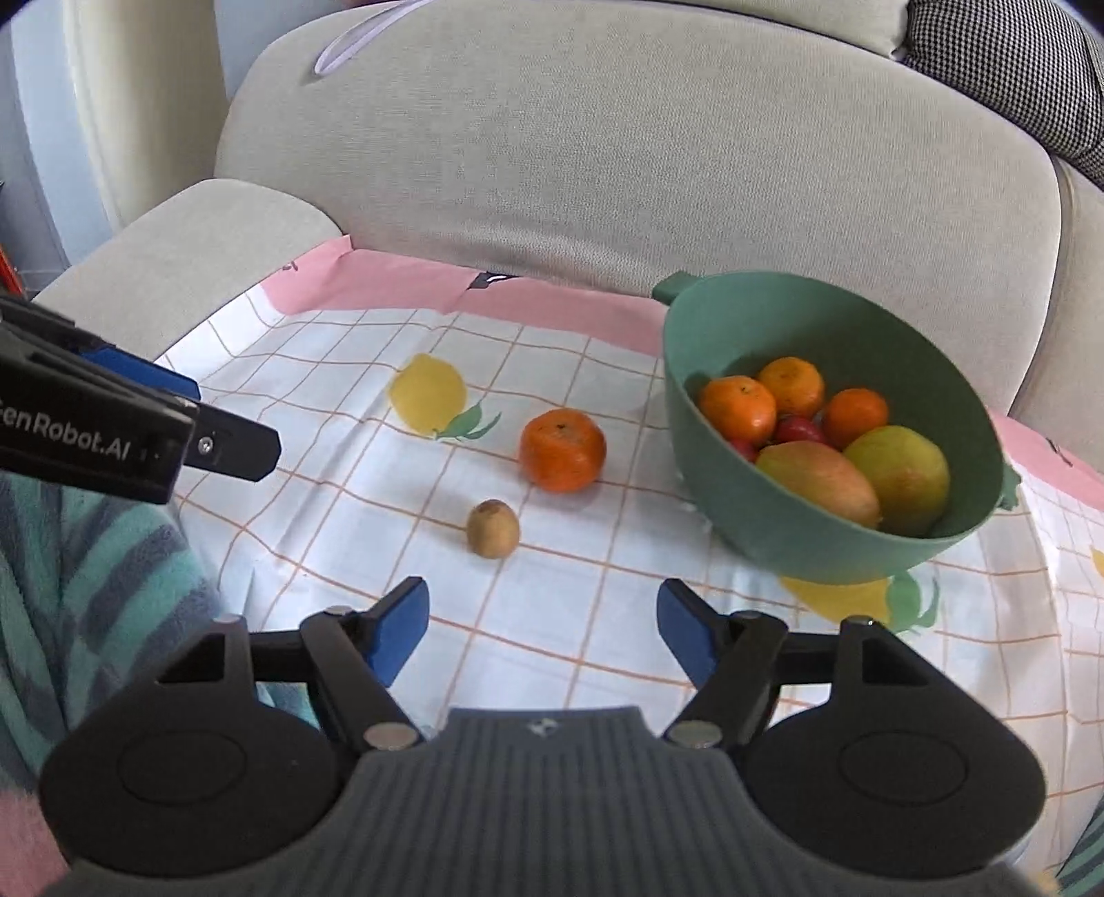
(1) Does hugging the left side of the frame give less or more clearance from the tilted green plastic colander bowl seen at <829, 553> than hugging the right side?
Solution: More.
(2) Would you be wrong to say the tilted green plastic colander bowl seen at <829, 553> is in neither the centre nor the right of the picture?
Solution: Yes.
